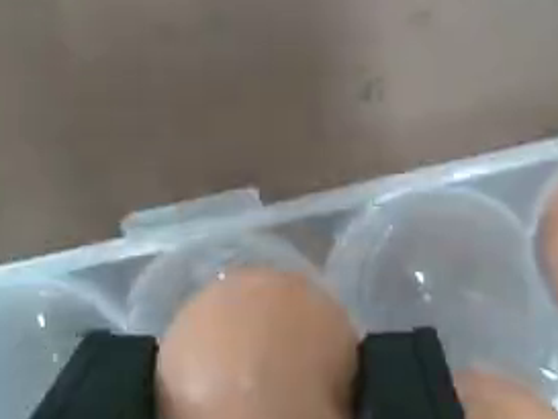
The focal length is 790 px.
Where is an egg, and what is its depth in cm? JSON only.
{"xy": [258, 352], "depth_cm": 12.7}
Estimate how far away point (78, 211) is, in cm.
20.4
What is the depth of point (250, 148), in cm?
20.2
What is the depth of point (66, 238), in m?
0.206
